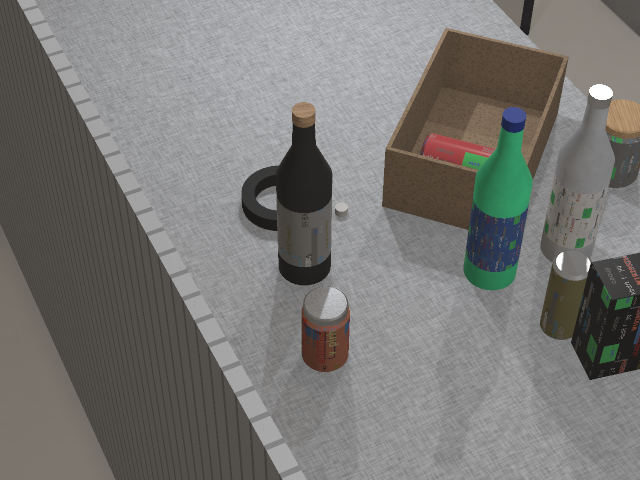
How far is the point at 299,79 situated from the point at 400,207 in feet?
1.120

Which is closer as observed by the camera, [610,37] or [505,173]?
[505,173]

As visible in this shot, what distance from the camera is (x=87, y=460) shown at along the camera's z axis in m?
2.624

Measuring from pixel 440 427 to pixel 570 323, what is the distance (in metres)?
0.235

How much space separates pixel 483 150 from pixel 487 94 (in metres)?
0.207

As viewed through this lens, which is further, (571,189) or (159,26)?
(159,26)

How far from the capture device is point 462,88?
2.071m

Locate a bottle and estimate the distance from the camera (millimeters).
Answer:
[499, 209], 1669 millimeters

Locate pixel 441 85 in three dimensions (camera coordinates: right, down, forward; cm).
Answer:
(20.0, -25.5, 207.1)

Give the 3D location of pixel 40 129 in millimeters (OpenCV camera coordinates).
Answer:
(-414, -164, 1858)

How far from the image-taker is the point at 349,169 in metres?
1.955

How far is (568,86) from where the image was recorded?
6.858 ft

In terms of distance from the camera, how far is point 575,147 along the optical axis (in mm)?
1679

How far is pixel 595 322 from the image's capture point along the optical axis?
1626 mm

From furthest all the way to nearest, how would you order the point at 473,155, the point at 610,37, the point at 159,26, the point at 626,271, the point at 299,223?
the point at 610,37 → the point at 159,26 → the point at 473,155 → the point at 299,223 → the point at 626,271

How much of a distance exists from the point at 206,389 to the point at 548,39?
96.80 inches

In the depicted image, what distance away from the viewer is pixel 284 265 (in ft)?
5.848

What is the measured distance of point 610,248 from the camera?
6.058ft
